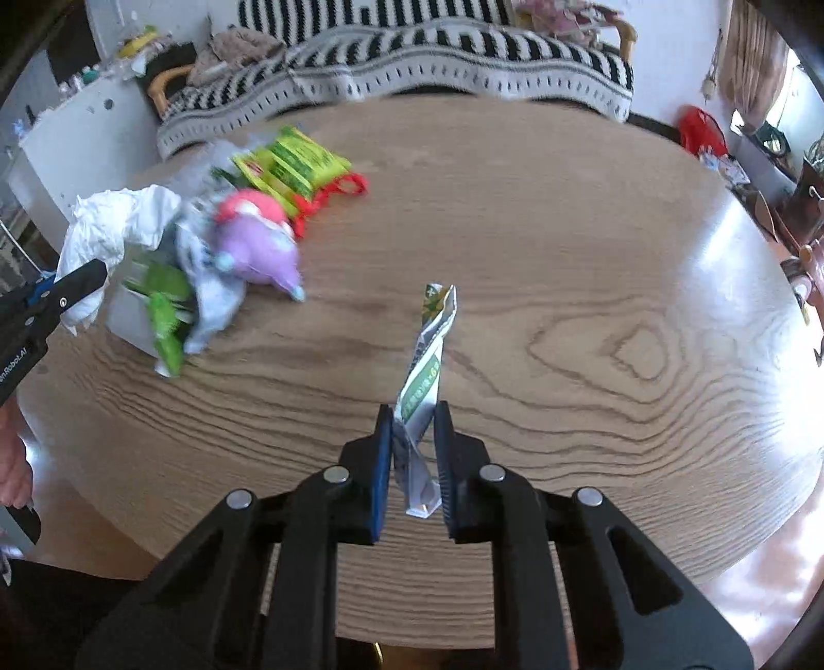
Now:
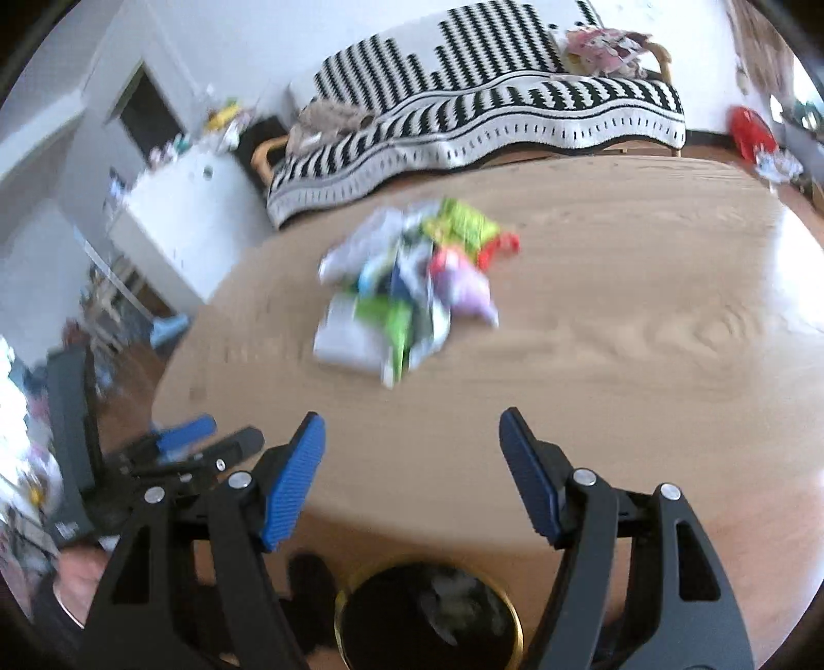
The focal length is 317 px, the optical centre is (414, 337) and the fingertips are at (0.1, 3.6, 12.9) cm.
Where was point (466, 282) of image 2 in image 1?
[254, 245]
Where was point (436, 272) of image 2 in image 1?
[215, 232]
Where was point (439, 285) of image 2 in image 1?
[216, 246]
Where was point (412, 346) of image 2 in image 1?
[191, 323]
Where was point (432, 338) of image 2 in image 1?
[203, 318]
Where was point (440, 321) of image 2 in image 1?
[218, 295]
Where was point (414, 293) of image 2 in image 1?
[184, 260]
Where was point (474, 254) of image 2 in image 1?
[297, 200]
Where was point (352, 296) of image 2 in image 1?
[142, 257]
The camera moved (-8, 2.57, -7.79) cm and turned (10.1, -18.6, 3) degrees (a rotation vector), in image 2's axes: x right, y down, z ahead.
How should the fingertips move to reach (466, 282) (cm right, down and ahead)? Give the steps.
Match in image 1: (254, 245)
Lens distortion: too large to triangulate
Depth by eye ≈ 25.8 cm
Right of the camera ≈ 4.4 cm
Down from the camera ≈ -4.6 cm
From the fingertips = (right, down, depth) − fingertips = (4.4, -4.6, 25.8) − (0.1, 3.6, 12.9) = (4.3, -8.2, 12.9) cm
Is that point where the fingertips would close? no
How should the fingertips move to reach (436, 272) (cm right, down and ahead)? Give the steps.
Match in image 1: (215, 232)
Lens distortion: too large to triangulate
Depth by eye ≈ 27.0 cm
Right of the camera = (x − centre x) × depth ÷ focal length = (436 − 414) × 27.0 ÷ 317 = 1.9 cm
Down from the camera = (y − centre y) × depth ÷ focal length = (272 − 337) × 27.0 ÷ 317 = -5.5 cm
From the fingertips = (right, down, depth) − fingertips = (1.9, -5.5, 27.0) − (0.1, 3.6, 12.9) = (1.8, -9.1, 14.1) cm
Is that point where the fingertips would close? no
